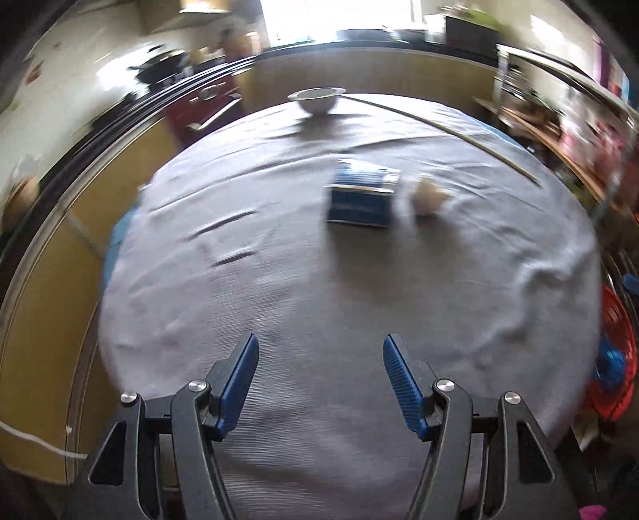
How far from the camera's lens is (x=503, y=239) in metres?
0.225

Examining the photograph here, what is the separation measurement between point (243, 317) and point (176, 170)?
43.0cm

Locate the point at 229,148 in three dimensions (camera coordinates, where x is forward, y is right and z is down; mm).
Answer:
(447, -191, -268)

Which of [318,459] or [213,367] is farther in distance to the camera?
[318,459]

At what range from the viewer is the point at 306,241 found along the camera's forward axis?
25.7 centimetres

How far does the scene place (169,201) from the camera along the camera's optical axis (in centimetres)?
36.2

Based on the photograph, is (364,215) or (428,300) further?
(364,215)

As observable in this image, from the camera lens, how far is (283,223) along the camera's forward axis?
27.9cm

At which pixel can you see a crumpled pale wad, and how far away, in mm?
(429, 197), 240 mm

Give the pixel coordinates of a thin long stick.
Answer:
(447,130)

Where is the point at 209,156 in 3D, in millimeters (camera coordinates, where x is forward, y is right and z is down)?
(442, -232, -251)

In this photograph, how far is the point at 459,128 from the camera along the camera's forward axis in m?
0.404

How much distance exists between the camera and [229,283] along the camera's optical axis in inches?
9.42

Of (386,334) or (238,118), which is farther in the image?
(238,118)

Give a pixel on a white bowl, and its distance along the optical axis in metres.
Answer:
(318,100), 0.435 metres

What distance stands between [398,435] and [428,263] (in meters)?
0.157

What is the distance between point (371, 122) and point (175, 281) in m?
0.466

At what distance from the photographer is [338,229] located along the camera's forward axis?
26.2 cm

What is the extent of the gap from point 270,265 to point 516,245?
0.929 ft

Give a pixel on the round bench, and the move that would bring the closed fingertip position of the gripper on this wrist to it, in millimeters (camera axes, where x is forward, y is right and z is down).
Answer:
[320, 304], offset (82, 1, -9)

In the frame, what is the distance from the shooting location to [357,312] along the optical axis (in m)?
0.204

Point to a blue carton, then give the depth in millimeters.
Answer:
(362, 196), 237 millimeters
